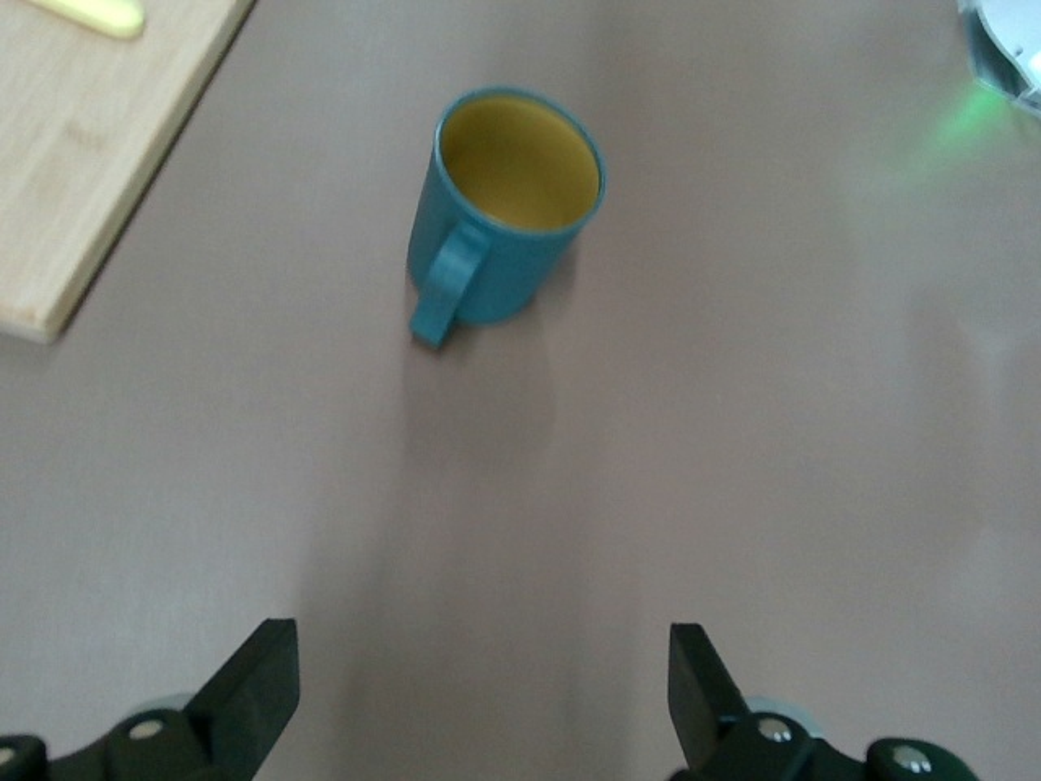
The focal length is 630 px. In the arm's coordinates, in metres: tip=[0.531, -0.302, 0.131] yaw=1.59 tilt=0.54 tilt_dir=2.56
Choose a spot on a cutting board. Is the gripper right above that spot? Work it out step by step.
Cutting board: pixel (95, 106)
Where the gripper would land: (409, 632)
Offset right in the picture ≈ -0.167 m
Offset up in the picture ≈ 0.247 m
Picture right, in the arm's axes = (cos(yaw), sin(yaw)) = (cos(1.59), sin(1.59)) = (-0.019, 1.000)
Picture up, in the arm's axes = (-sin(yaw), cos(yaw)) = (-1.000, -0.019)
Move = offset right × picture right + offset up × picture up = -0.167 × (-0.019, 1.000) + 0.247 × (-1.000, -0.019) = (-0.244, -0.172) m
Target = tip + move = (0.531, -0.302) + (-0.244, -0.172) = (0.287, -0.474) m
Distance to move = √((-0.244)² + (-0.172)²) = 0.299 m
Lined up (within 0.02 m)? 0.299 ≥ 0.02, so no
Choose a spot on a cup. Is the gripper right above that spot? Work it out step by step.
Cup: pixel (514, 183)
Where the gripper would land: (409, 632)
Offset right in the picture ≈ 0.039 m
Offset up in the picture ≈ 0.222 m
Picture right, in the arm's axes = (cos(yaw), sin(yaw)) = (cos(1.59), sin(1.59)) = (-0.019, 1.000)
Picture up, in the arm's axes = (-sin(yaw), cos(yaw)) = (-1.000, -0.019)
Move = offset right × picture right + offset up × picture up = 0.039 × (-0.019, 1.000) + 0.222 × (-1.000, -0.019) = (-0.223, 0.035) m
Target = tip + move = (0.531, -0.302) + (-0.223, 0.035) = (0.308, -0.267) m
Distance to move = √((-0.223)² + 0.035²) = 0.226 m
Lined up (within 0.02 m)? 0.226 ≥ 0.02, so no
